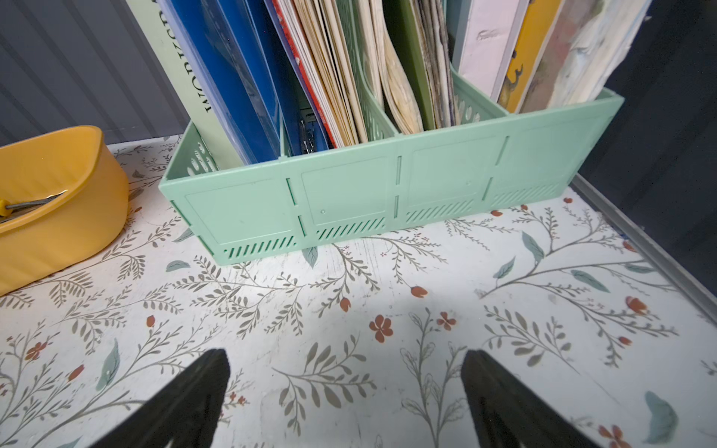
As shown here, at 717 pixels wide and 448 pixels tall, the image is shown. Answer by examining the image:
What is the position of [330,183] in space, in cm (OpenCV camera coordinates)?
(-1.3, -2.5, 18.9)

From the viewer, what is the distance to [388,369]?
16.5 centimetres

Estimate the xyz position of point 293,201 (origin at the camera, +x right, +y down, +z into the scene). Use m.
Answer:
(-0.042, -0.013, 0.195)

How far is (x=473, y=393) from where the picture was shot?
8.8 centimetres

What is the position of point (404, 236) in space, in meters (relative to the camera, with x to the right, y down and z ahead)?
(0.054, 0.015, 0.237)

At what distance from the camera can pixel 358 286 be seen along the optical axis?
20.7cm

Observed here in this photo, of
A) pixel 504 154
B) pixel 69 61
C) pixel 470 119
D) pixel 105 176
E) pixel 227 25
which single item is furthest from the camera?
pixel 69 61

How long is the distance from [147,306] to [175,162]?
0.383ft

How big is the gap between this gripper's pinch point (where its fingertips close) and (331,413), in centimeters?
8.3

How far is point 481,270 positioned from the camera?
0.676 ft

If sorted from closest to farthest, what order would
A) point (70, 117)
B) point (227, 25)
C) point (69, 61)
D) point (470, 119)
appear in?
point (227, 25)
point (470, 119)
point (69, 61)
point (70, 117)

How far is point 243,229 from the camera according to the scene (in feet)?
0.68

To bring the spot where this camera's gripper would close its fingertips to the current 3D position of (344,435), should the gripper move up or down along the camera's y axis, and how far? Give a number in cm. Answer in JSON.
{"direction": "down", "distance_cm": 6.6}

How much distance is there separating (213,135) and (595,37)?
29.1cm

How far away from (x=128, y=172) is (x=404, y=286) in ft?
1.30

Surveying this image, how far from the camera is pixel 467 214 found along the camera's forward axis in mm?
240

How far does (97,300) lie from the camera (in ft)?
0.71

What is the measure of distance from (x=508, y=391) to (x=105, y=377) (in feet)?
0.81

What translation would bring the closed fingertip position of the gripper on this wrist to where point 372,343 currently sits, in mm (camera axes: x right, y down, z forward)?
(17, 31, 81)

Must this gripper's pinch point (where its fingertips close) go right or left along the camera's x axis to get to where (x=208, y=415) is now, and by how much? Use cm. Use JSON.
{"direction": "left", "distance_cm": 4.7}

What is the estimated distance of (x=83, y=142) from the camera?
0.31 meters

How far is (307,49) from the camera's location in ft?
0.58

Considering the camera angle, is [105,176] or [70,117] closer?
[105,176]

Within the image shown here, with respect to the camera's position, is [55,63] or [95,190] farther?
[55,63]

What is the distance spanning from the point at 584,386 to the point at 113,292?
359mm

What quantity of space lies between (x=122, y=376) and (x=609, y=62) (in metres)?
0.38

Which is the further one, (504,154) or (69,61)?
(69,61)
